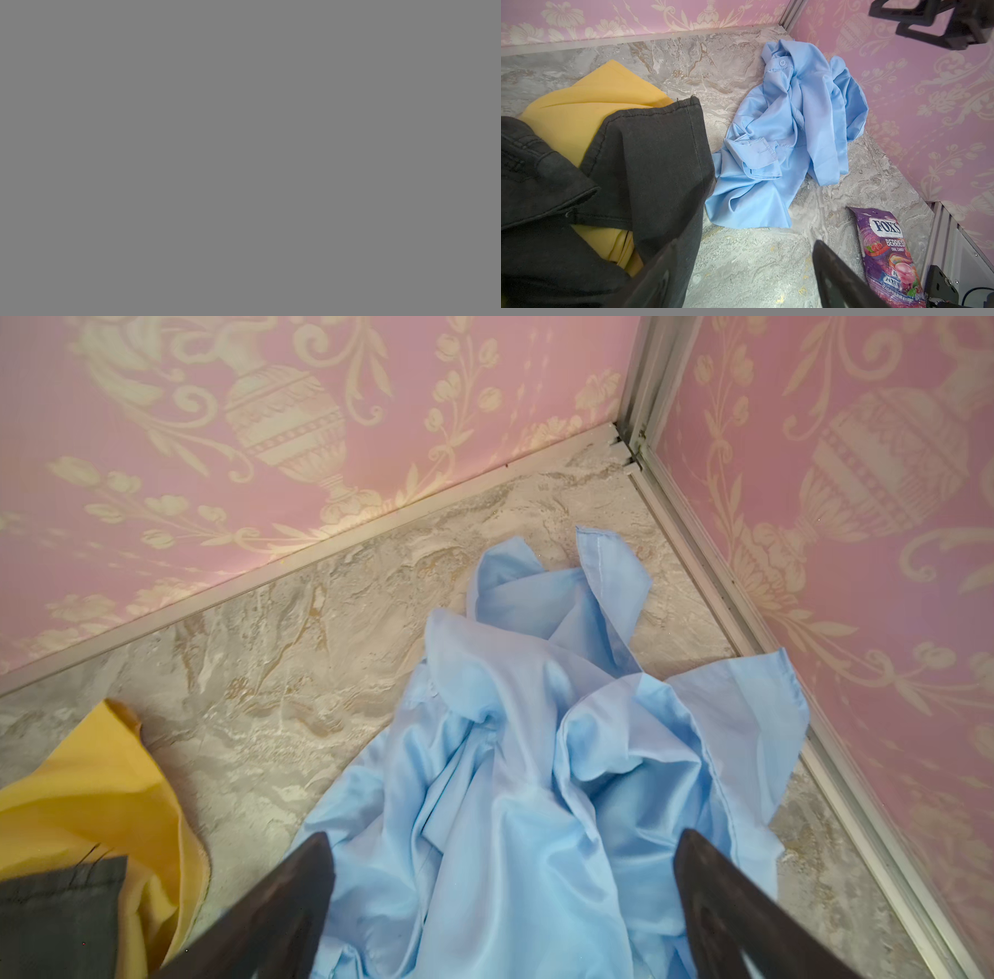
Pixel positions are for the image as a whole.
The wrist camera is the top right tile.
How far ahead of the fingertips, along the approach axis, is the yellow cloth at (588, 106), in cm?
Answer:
14.4 cm
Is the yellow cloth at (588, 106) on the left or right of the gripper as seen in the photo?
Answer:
Left
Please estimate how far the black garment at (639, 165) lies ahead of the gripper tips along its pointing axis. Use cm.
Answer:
9.8 cm
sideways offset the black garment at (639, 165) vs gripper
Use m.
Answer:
Left: 0.111 m
